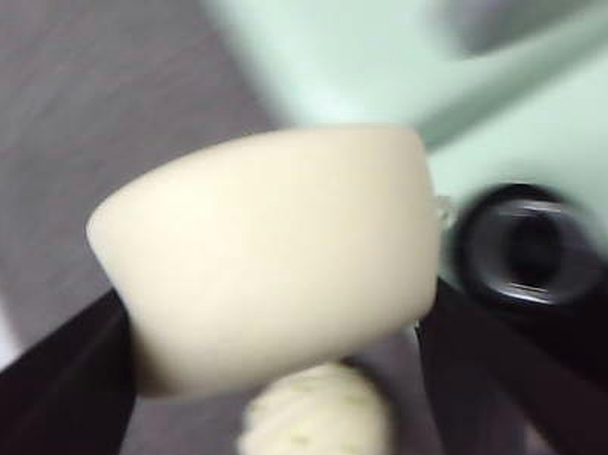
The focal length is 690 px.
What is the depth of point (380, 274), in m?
0.100
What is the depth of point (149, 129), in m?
0.320
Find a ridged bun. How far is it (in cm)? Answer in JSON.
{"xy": [314, 432], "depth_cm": 25.0}
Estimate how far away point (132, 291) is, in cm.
10.5
